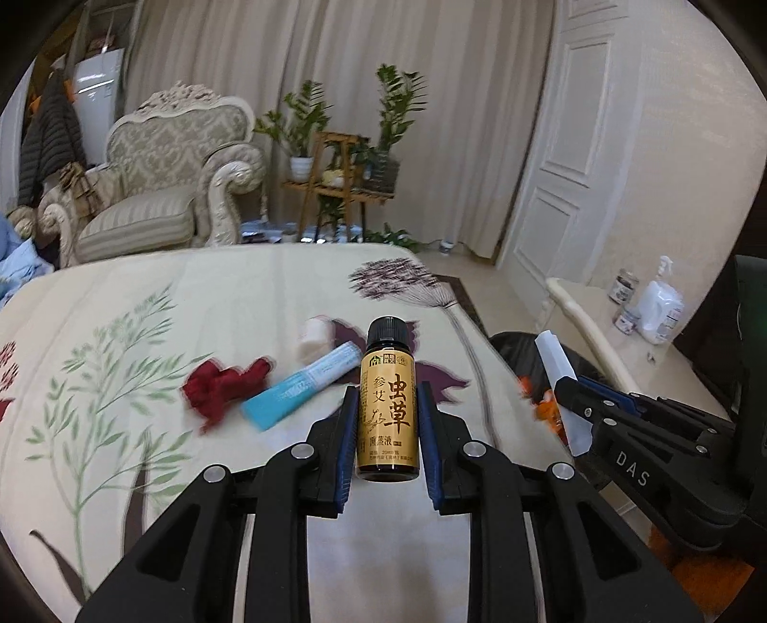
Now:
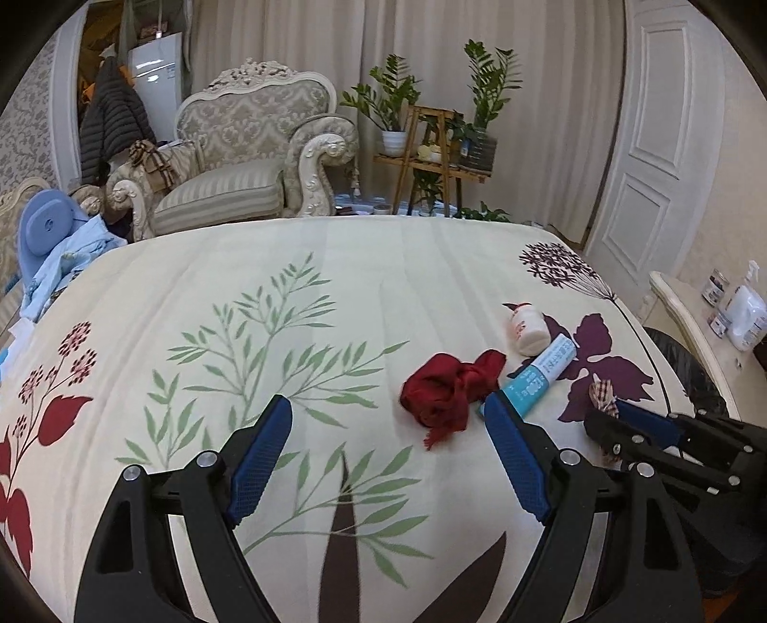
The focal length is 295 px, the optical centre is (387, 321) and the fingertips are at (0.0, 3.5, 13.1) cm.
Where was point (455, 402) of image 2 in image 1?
[210, 398]
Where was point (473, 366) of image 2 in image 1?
[238, 371]
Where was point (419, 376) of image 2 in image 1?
[191, 379]
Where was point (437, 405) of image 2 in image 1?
[197, 400]
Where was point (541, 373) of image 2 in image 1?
[311, 376]
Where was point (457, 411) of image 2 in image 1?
[212, 406]
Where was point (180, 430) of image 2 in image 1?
[62, 418]
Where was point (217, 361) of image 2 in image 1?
[90, 369]
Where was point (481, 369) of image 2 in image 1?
[243, 373]
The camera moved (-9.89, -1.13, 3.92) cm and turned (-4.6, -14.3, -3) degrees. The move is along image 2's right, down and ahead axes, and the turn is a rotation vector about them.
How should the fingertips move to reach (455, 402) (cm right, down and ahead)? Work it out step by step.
Same point in image 1: (210, 398)
Lens distortion: too large to triangulate
Depth ~ 13.4 cm
Right of the camera ~ 3.2 cm
Down from the camera ~ 3.8 cm
From the fingertips = (right, down, depth) - fingertips = (3.2, 3.8, 13.4) - (0.0, 3.5, 13.1) = (3.2, 0.3, 0.3) cm
Between the fingers? maybe
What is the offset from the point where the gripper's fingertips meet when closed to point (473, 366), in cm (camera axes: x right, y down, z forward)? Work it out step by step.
Same point in image 1: (238, 371)
Lens distortion: too large to triangulate
Depth ~ 14.8 cm
Right of the camera ~ 4.5 cm
Down from the camera ~ 2.3 cm
From the fingertips = (right, down, depth) - fingertips = (4.5, 2.3, 14.8) - (0.0, 3.5, 13.1) = (4.5, -1.2, 1.7) cm
Between the fingers? no
